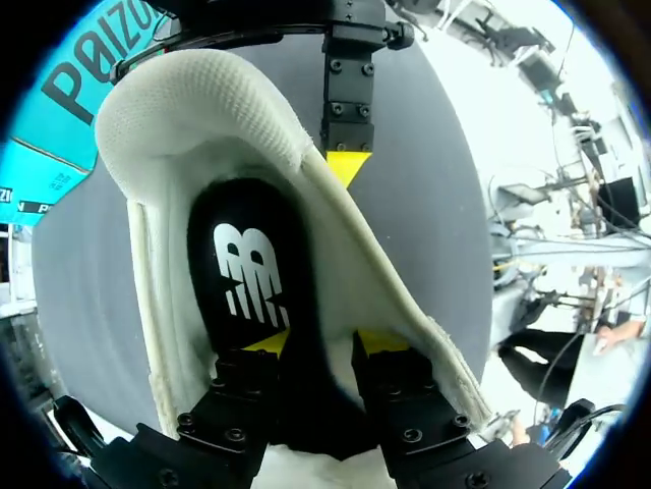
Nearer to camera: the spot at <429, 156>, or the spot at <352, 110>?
The spot at <352, 110>.
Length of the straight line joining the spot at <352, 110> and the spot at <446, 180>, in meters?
0.12 meters.
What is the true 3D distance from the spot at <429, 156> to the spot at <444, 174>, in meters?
0.02 meters.
